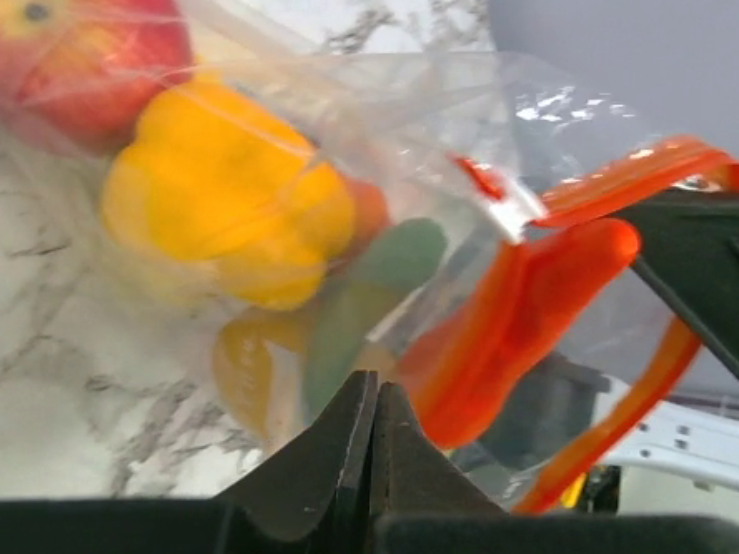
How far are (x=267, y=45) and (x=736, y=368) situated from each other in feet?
1.036

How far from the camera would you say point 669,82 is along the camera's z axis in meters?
0.599

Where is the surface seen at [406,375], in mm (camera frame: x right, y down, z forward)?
(11, 29, 191)

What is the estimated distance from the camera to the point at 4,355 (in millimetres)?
289

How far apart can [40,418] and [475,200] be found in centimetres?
24.2

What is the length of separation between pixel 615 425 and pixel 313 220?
0.134 m

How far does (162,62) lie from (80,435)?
186 millimetres

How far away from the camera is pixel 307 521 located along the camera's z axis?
0.224 feet

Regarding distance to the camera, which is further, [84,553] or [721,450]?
[721,450]

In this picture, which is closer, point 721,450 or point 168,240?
point 168,240

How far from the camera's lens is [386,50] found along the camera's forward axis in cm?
49.7

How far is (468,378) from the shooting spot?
0.571 ft

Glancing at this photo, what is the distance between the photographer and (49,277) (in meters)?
0.304

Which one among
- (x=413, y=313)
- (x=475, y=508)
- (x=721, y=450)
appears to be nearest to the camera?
(x=475, y=508)

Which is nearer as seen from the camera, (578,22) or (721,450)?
(721,450)

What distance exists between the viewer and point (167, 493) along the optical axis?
35.9cm

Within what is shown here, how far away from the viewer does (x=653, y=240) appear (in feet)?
0.566

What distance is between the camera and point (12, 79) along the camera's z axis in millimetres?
230

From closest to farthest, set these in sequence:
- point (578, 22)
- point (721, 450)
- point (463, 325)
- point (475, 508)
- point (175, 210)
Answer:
point (475, 508)
point (463, 325)
point (175, 210)
point (721, 450)
point (578, 22)

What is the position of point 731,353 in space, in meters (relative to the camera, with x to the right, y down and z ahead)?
(0.105, 0.022, 0.182)

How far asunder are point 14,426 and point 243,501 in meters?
0.263

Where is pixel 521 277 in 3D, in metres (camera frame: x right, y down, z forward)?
(0.037, 0.000, 0.156)

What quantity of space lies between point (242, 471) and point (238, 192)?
0.236 m
